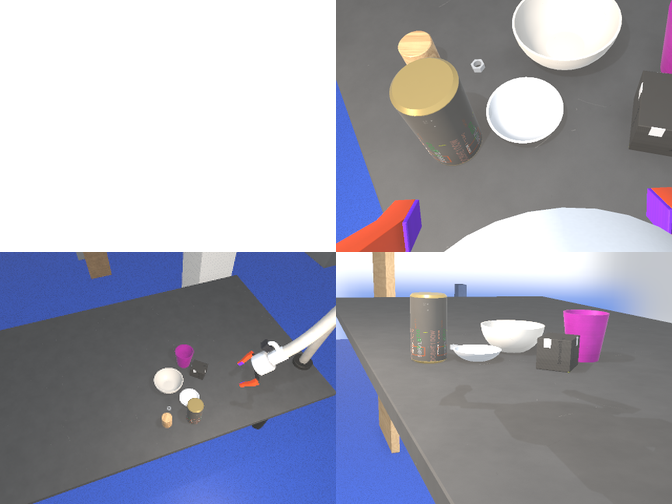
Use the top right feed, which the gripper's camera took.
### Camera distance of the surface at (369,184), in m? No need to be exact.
1.27 meters

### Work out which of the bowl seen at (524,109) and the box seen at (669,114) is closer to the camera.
the box

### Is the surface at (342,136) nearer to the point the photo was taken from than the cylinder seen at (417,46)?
no

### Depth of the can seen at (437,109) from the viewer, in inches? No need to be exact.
12 inches

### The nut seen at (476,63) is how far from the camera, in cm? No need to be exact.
47 centimeters

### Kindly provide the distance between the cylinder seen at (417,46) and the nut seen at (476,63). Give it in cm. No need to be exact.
9 centimeters

